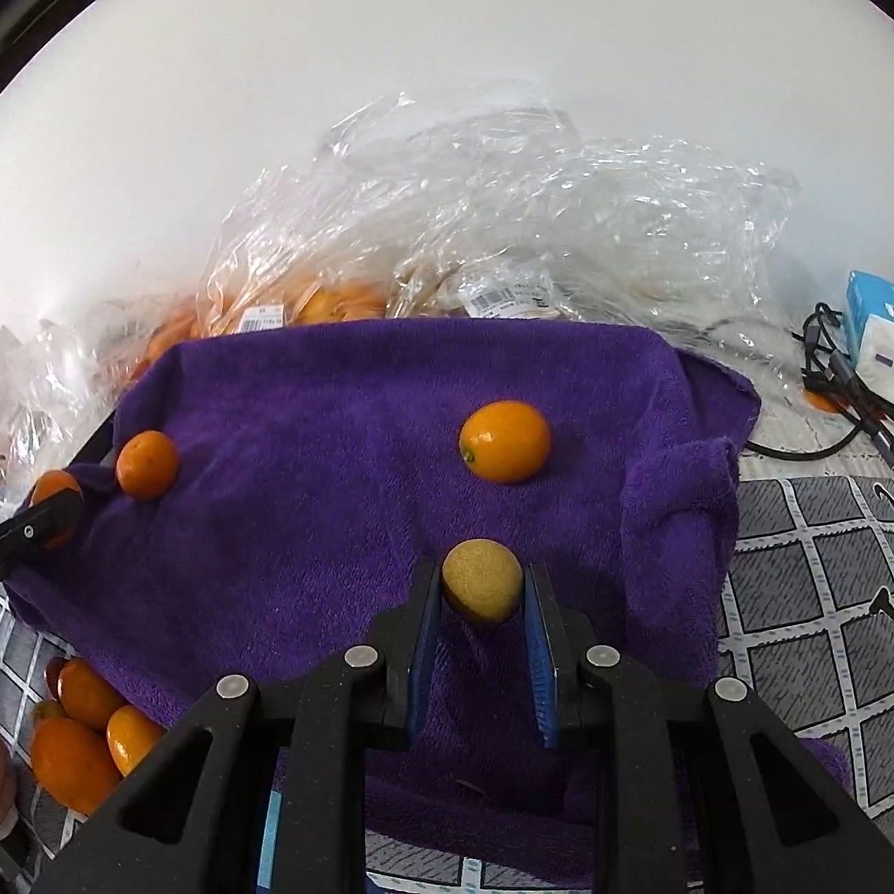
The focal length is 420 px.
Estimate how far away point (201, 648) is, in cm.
12.5
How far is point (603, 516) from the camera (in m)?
0.153
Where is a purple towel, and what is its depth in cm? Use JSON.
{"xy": [322, 473], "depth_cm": 18.4}
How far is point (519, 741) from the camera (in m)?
0.100
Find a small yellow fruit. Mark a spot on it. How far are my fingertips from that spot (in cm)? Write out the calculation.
Where the fingertips would meet: at (486, 584), depth ≈ 12.9 cm
Small yellow fruit: at (482, 575), depth ≈ 10.6 cm
Forward = object depth − fingertip depth = 10.6 − 12.9 = -2.3 cm
Right of the fingertips ≈ -0.1 cm
Down from the fingertips ≈ -0.9 cm
Straight-line distance = √(forward² + right² + down²) = √((-2.3)² + (-0.1)² + (-0.9)²) = 2.5 cm
